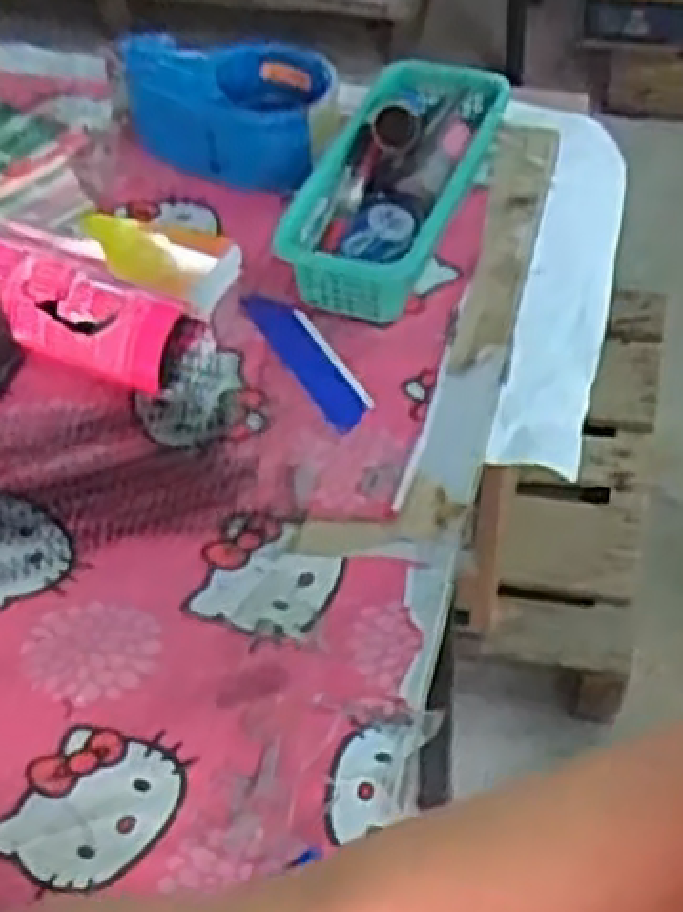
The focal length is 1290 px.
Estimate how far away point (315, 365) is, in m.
0.762
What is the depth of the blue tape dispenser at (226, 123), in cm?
87.4
